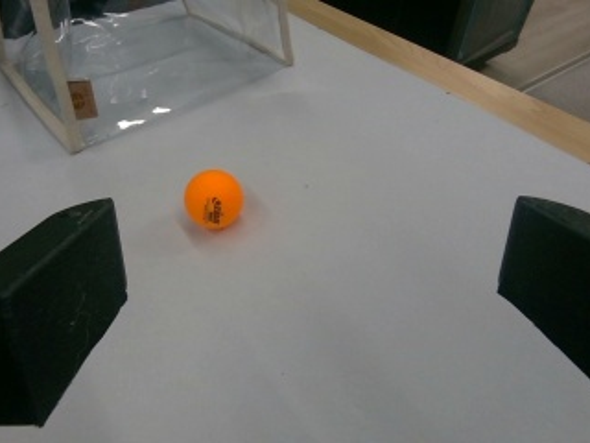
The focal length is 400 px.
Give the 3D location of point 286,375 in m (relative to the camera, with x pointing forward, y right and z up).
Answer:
(0.213, -0.005, -0.082)

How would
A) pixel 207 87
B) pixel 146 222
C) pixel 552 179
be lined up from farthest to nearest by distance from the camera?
pixel 207 87, pixel 552 179, pixel 146 222

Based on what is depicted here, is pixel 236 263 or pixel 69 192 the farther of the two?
pixel 69 192

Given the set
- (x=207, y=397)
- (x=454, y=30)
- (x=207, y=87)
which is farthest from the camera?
(x=454, y=30)

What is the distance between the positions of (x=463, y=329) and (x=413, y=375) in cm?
4.4

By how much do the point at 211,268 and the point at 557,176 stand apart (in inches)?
11.08

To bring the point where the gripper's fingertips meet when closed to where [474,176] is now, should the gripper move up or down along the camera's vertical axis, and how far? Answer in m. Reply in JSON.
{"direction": "up", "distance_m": 0.045}

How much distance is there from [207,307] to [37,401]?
18.0 cm

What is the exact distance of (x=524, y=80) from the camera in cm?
188.8

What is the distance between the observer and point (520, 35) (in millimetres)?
2214

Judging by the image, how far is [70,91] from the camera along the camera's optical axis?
1.018ft

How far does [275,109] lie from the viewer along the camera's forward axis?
15.11 inches

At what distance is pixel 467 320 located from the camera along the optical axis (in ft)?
0.780

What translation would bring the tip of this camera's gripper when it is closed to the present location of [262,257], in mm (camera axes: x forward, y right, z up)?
(152, -27, -15)

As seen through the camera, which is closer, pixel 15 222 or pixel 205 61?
pixel 15 222

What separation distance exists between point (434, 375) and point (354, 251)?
8.9 centimetres

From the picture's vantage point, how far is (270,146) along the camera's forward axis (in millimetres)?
344

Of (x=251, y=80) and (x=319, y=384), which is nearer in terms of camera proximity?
(x=319, y=384)

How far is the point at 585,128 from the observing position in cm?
40.7

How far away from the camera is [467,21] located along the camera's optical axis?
64.83 inches

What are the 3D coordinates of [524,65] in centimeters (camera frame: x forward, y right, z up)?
(198.9, 112.5, 76.5)

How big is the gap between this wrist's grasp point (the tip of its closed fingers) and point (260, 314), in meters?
0.135

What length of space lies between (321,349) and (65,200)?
0.221 metres

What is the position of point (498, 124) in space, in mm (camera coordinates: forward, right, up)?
(372, 187, 89)

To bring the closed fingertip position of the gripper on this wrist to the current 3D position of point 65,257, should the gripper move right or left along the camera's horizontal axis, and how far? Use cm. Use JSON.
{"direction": "left", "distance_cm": 4.6}

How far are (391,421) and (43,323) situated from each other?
183 millimetres

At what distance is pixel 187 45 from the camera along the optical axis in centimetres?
47.2
